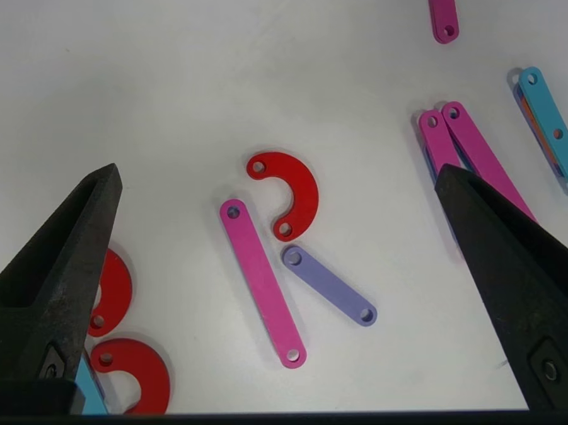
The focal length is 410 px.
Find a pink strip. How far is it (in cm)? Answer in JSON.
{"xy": [275, 312], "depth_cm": 29.5}
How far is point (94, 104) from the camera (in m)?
0.30
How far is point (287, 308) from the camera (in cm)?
29.6
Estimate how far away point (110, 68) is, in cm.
30.0
